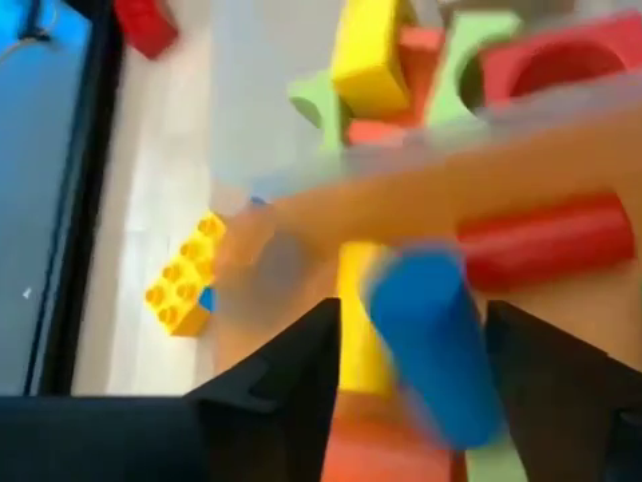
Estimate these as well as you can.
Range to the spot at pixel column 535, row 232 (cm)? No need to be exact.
15cm.
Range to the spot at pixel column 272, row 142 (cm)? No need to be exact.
26cm.
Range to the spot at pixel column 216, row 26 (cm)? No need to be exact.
31cm.
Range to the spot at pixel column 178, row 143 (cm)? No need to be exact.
30cm.
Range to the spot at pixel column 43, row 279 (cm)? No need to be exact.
30cm.
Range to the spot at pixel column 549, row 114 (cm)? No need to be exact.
13cm.
